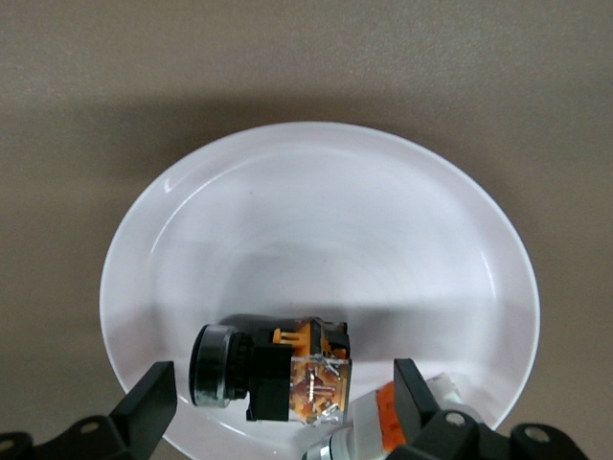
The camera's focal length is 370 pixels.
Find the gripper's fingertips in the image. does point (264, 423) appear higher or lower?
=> lower
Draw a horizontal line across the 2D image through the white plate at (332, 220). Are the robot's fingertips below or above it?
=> below
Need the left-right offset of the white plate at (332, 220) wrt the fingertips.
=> 2.1 cm right
